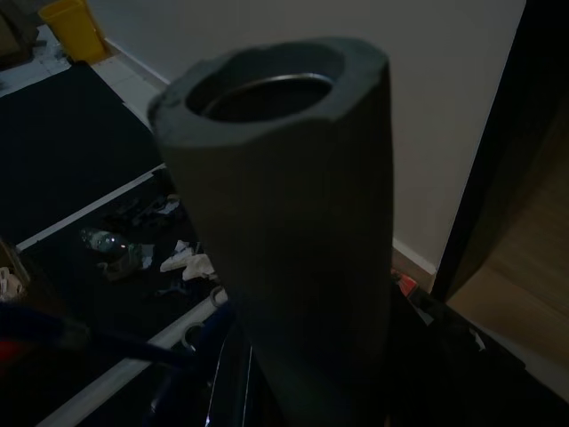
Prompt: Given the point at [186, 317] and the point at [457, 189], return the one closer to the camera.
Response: The point at [457, 189] is closest.

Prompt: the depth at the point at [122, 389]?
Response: Close to 78.6 centimeters.

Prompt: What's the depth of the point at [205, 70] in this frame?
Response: Somewhere near 6.1 centimeters.

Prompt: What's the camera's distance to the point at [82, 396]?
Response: Around 78.8 centimeters.

